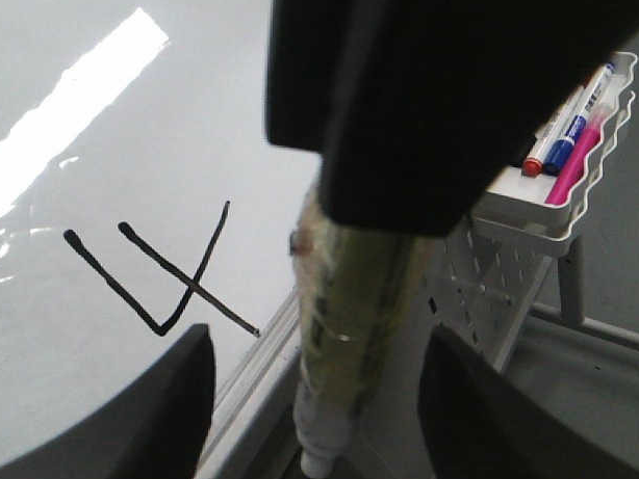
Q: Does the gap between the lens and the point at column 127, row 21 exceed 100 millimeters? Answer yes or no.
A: Yes
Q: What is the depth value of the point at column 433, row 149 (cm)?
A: 6.2 centimeters
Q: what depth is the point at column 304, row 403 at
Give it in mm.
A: 116 millimeters
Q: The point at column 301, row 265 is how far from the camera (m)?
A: 0.102 meters
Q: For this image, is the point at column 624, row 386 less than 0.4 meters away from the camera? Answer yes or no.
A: No
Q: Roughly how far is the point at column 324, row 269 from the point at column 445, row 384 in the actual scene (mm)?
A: 32 millimeters
